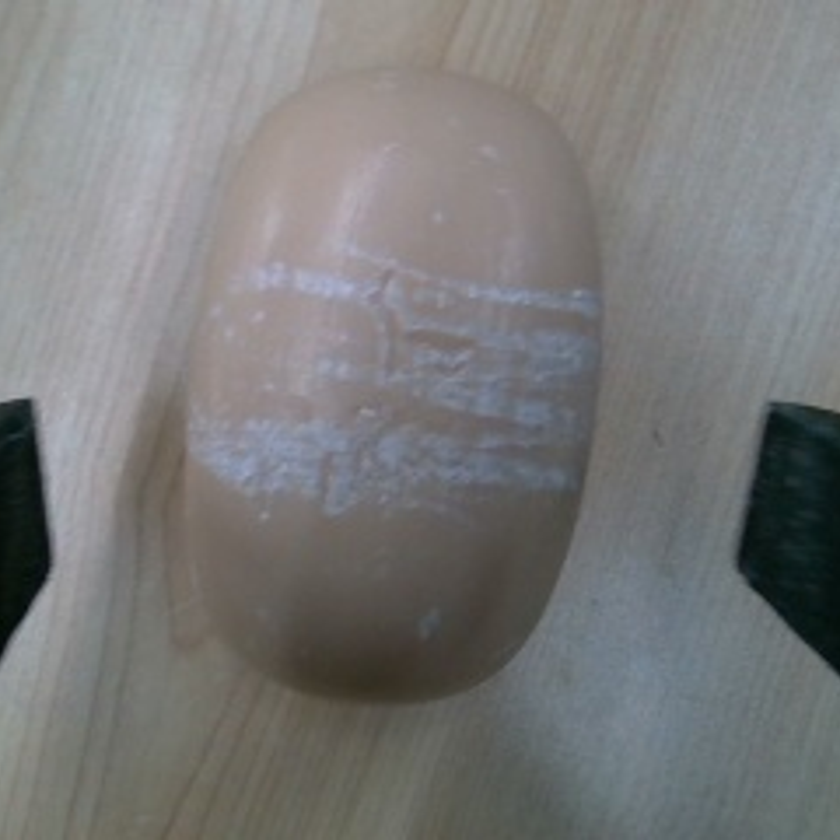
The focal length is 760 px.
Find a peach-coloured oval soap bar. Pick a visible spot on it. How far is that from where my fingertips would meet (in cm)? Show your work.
Where the fingertips would meet: at (380, 470), depth ≈ 11.4 cm
Peach-coloured oval soap bar: at (393, 362), depth ≈ 9.8 cm
Forward = object depth − fingertip depth = 9.8 − 11.4 = -1.6 cm
Right of the fingertips ≈ 0.0 cm
Down from the fingertips ≈ -1.5 cm
Straight-line distance = √(forward² + right² + down²) = √((-1.6)² + 0.0² + (-1.5)²) = 2.2 cm
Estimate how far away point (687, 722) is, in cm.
13.1
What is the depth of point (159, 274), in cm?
12.5
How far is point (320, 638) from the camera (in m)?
0.10
